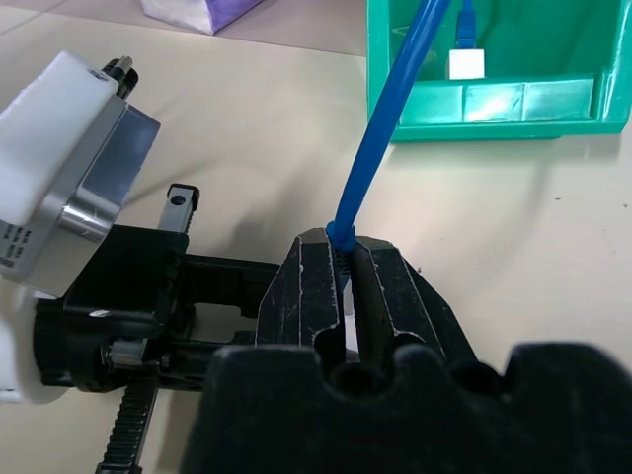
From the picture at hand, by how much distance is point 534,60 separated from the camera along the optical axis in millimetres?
236

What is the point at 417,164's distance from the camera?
0.220 metres

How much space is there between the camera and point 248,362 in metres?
0.062

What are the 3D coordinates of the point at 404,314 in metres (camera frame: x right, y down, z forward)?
(0.017, 0.014, 0.071)

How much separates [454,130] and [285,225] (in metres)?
0.097

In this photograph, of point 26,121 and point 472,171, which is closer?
point 26,121

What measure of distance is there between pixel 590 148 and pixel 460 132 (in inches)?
3.26

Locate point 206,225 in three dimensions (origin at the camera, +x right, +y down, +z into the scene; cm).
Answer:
(-5.6, -0.6, 20.8)

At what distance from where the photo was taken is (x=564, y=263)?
175 millimetres

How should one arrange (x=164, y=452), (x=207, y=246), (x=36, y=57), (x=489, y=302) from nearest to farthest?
(x=164, y=452), (x=489, y=302), (x=207, y=246), (x=36, y=57)

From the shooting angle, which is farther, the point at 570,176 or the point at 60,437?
the point at 570,176

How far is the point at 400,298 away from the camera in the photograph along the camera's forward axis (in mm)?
75

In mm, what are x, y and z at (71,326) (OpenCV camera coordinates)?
(-72, 27, 116)

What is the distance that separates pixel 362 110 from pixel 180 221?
14.7 cm

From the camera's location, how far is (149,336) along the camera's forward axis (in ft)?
0.393

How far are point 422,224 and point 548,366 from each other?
140 mm

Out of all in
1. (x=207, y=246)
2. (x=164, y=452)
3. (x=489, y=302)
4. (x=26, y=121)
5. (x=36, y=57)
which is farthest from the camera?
(x=36, y=57)

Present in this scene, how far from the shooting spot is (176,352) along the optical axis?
0.128m

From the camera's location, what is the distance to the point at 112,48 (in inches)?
12.95

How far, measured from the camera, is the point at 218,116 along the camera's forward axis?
262mm

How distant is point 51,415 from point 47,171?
120mm

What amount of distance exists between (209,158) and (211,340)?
117mm

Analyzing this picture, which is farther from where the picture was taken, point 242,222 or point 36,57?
point 36,57
